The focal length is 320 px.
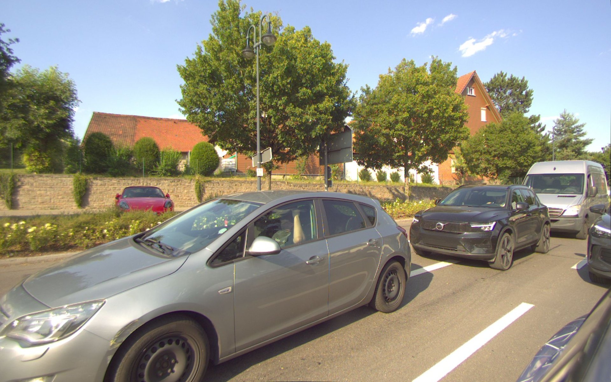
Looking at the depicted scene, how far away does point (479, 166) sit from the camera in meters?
24.7

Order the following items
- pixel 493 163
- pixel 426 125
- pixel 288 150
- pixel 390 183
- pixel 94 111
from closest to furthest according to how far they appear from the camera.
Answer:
pixel 288 150, pixel 426 125, pixel 493 163, pixel 390 183, pixel 94 111

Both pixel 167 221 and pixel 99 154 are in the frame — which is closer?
pixel 167 221

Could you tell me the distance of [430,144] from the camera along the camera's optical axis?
60.8 ft

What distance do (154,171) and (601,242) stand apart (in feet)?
75.5

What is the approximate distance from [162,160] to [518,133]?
2529 cm

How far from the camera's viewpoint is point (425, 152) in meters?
20.4

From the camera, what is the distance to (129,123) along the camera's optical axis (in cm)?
3926

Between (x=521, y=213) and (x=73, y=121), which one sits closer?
(x=521, y=213)

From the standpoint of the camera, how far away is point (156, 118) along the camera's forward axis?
4209cm

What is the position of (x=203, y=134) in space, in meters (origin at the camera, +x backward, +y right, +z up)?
(-13.96, -4.32, 2.23)

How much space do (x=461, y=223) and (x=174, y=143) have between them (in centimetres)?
3708

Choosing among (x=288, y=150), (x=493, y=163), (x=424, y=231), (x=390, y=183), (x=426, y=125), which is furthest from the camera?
(x=390, y=183)

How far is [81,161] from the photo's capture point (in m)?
20.3

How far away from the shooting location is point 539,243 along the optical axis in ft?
25.0

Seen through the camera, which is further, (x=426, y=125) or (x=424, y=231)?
(x=426, y=125)

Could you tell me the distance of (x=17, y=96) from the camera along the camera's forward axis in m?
16.3

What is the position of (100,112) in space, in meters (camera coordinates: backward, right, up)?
(-39.75, -25.31, 9.11)

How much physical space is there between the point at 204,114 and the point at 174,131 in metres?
31.0

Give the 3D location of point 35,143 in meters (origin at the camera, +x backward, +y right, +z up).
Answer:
(-19.08, -16.08, 2.56)

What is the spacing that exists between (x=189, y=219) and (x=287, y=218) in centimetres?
114

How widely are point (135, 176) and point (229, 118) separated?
1198 cm

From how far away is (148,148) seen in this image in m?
21.1
